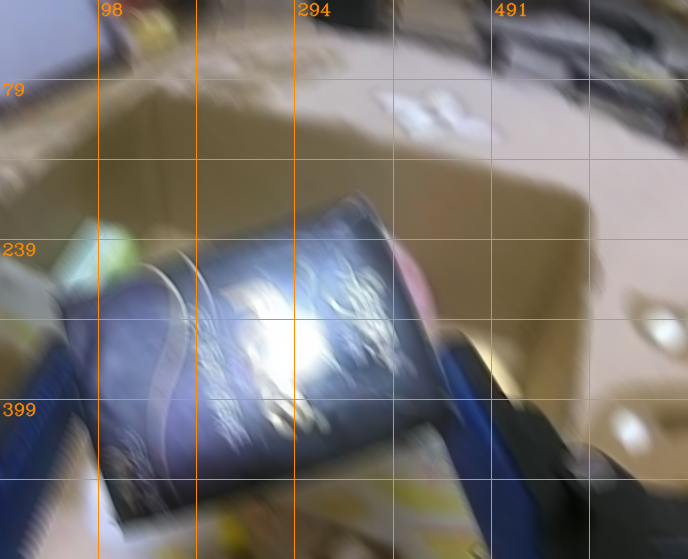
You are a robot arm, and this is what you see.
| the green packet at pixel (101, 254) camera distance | 29.2cm |
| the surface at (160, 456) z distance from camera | 10.0cm |
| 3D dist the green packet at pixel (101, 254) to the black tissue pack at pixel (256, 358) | 21.5cm |
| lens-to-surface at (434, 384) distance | 10.8cm |
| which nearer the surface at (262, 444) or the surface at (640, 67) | the surface at (262, 444) |
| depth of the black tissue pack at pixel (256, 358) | 10.6cm |
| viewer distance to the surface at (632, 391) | 32.9cm |
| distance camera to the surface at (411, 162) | 29.0cm |
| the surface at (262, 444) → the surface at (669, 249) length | 41.8cm |
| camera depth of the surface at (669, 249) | 42.4cm |
